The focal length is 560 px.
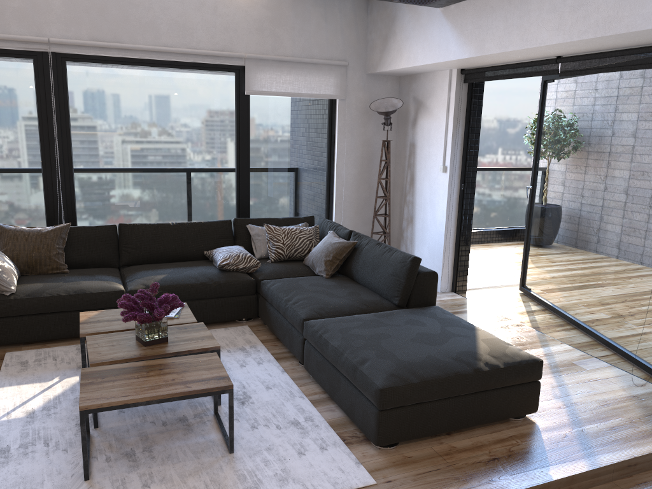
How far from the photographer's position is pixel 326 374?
127 inches

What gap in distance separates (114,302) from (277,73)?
265 centimetres

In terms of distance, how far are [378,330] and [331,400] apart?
0.48 metres

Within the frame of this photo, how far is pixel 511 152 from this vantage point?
41.3 m

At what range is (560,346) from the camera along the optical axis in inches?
163

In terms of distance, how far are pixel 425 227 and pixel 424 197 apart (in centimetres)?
29

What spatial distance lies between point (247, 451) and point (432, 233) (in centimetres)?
333

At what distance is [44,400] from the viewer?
310cm

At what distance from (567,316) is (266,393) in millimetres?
2812

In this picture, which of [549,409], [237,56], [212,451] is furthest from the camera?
[237,56]

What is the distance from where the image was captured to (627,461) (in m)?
2.72

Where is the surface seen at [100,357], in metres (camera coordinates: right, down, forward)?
(-1.13, 0.52, 2.84)

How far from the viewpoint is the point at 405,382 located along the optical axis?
2695mm

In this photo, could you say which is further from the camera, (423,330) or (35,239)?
(35,239)

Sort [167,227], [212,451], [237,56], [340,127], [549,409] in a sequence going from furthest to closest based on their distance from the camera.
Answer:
[340,127] → [237,56] → [167,227] → [549,409] → [212,451]

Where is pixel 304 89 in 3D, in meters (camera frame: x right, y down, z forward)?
(-0.21, -1.59, 5.47)

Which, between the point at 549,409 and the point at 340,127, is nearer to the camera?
the point at 549,409

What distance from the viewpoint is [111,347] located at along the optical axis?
297cm

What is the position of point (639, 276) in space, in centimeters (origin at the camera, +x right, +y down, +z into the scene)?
(215, 16, 387)

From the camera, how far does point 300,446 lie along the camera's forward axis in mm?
2732

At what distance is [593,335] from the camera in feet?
14.4

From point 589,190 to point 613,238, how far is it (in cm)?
50
